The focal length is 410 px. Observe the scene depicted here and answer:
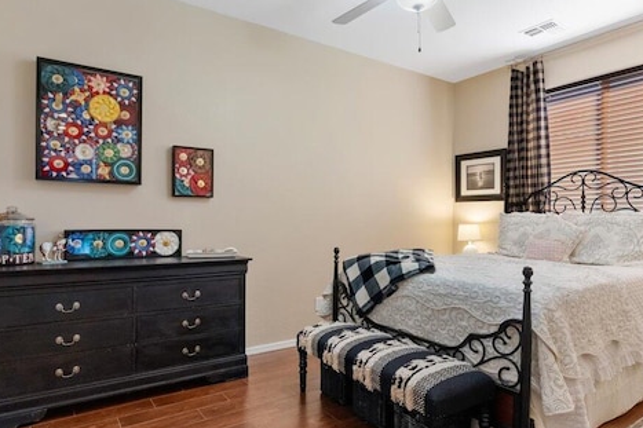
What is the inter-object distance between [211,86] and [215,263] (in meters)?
1.56

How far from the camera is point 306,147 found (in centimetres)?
412

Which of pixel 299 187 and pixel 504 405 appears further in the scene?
pixel 299 187

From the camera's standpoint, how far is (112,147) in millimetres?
3077

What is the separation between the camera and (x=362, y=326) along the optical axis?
2877 mm

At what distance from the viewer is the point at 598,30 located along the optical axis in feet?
12.7

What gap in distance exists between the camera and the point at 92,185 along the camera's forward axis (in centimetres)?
303

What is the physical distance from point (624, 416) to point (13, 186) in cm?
416

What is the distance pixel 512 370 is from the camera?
202 centimetres

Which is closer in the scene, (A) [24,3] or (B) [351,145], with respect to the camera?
(A) [24,3]

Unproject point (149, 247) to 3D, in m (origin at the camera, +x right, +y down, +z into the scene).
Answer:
(-1.34, 0.26, 3.23)

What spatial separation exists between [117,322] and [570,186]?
431 centimetres

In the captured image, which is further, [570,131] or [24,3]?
[570,131]

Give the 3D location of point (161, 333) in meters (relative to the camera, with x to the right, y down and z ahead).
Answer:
(-1.09, 0.82, 2.81)

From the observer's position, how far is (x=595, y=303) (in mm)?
2213

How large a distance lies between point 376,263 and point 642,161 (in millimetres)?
2779

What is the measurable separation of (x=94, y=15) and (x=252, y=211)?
1887 millimetres

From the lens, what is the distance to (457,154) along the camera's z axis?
5344 millimetres

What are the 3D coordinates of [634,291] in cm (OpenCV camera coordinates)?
(193, 48, 252)

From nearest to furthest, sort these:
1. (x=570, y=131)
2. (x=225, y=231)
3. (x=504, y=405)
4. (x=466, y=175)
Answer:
(x=504, y=405)
(x=225, y=231)
(x=570, y=131)
(x=466, y=175)

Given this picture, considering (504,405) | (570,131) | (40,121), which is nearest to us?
(504,405)

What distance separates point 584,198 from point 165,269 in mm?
3926

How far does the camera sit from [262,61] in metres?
3.84
